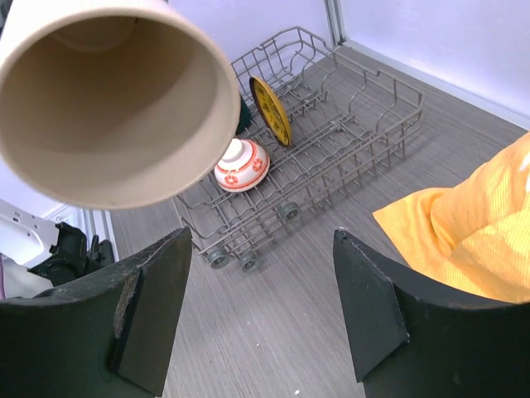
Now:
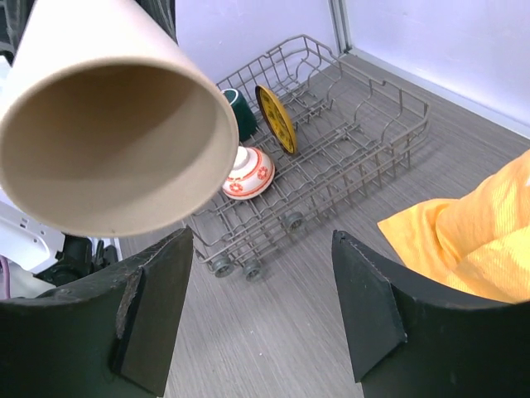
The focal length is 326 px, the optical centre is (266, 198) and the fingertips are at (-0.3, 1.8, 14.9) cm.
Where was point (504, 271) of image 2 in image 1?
[498, 255]
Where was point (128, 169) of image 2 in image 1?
[127, 143]
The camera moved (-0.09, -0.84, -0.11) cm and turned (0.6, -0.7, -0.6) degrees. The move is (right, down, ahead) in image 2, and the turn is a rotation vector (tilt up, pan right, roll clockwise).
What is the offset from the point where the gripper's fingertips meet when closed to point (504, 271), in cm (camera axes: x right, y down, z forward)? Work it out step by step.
Match in image 1: (498, 255)
Lens distortion: small
Without the rotation = (498, 255) rotated by (-0.6, 0.7, 0.6) degrees = (504, 262)
Parallax in y = 262 - 271 = -9 px, too small to triangulate
Estimated depth: about 29.4 cm
Right of the camera: about 21.9 cm
Down from the camera: about 6.7 cm
Offset = (right, down, depth) - fingertips = (21.9, 6.7, 29.4) - (-0.3, 1.8, 14.9) = (22.2, 4.9, 14.5) cm
Between the fingers? no
